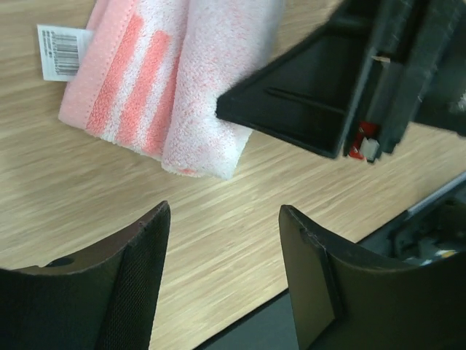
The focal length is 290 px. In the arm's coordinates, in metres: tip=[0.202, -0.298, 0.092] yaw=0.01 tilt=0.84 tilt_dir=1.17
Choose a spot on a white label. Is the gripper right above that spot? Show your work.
White label: pixel (63, 45)
Going straight down, the gripper lands at: (184, 187)
Gap right in the picture ≈ -0.076 m
Gap up in the picture ≈ 0.095 m
Picture right, in the arm's axes = (cos(yaw), sin(yaw)) = (cos(0.01), sin(0.01)) = (1.000, 0.010)
Picture up, in the arm's axes = (-sin(yaw), cos(yaw)) = (-0.010, 1.000)
Move = gap right × picture right + gap up × picture up = -0.076 × (1.000, 0.010) + 0.095 × (-0.010, 1.000) = (-0.077, 0.094) m
New position = tip + move = (0.202, -0.298) + (-0.077, 0.094) = (0.125, -0.204) m
Distance to move = √((-0.077)² + 0.094²) = 0.122 m
Lined up (within 0.02 m)? 0.122 ≥ 0.02, so no
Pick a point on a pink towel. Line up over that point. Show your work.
Pink towel: pixel (161, 60)
Going straight down, the gripper lands at: (184, 187)
Gap right in the picture ≈ -0.021 m
Gap up in the picture ≈ 0.087 m
Picture right, in the arm's axes = (cos(yaw), sin(yaw)) = (cos(0.01), sin(0.01)) = (1.000, 0.010)
Picture up, in the arm's axes = (-sin(yaw), cos(yaw)) = (-0.010, 1.000)
Move = gap right × picture right + gap up × picture up = -0.021 × (1.000, 0.010) + 0.087 × (-0.010, 1.000) = (-0.022, 0.087) m
New position = tip + move = (0.202, -0.298) + (-0.022, 0.087) = (0.180, -0.211) m
Distance to move = √((-0.022)² + 0.087²) = 0.090 m
Lined up before moving (within 0.02 m)? 0.090 ≥ 0.02, so no
